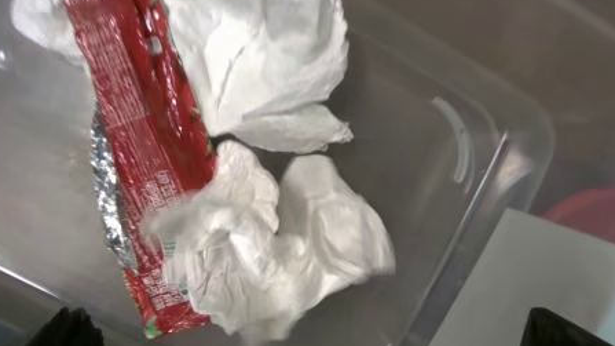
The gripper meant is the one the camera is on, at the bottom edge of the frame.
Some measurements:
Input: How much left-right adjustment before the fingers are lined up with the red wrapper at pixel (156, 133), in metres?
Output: The TCP must translate sideways to align with the red wrapper at pixel (156, 133), by 0.057 m left.
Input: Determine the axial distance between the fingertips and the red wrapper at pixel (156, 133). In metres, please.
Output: Along where the gripper points, the separation between its tips and the red wrapper at pixel (156, 133) is 0.084 m.
